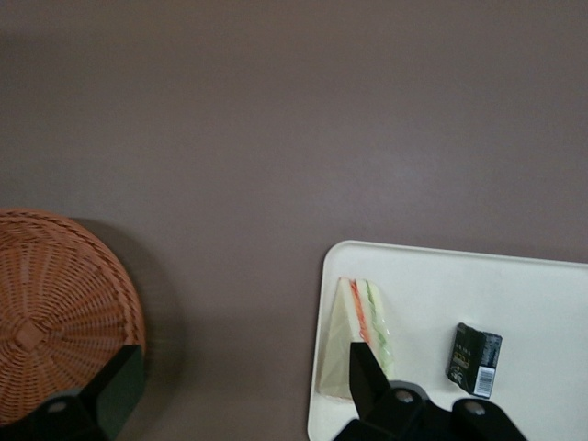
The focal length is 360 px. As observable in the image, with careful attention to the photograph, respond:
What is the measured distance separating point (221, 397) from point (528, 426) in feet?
1.280

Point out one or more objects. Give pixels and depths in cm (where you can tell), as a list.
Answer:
- round reddish-brown basket [55, 313]: 42.2 cm
- sandwich [354, 335]
- small black packet [475, 359]: 40.4 cm
- cream tray [533, 294]: 45.9 cm

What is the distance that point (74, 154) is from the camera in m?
0.448

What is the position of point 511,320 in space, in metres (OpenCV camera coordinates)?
(0.277, 0.122, 0.456)

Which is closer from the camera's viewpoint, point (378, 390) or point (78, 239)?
point (378, 390)

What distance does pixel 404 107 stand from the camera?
0.466m

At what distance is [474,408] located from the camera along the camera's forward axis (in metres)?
0.096

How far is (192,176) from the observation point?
452mm

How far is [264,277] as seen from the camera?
44.9 cm

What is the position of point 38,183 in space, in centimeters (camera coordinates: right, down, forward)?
(-32.4, -5.3, 44.4)

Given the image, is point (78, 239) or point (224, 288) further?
point (224, 288)

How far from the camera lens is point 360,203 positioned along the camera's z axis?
18.02 inches

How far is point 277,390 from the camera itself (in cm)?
44.3

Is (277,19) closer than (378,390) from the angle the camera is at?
No

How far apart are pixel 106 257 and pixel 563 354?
57.3 cm

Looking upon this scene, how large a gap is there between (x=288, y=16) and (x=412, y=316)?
42.1 cm

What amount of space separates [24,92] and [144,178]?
0.617 ft

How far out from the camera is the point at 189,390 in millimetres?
439
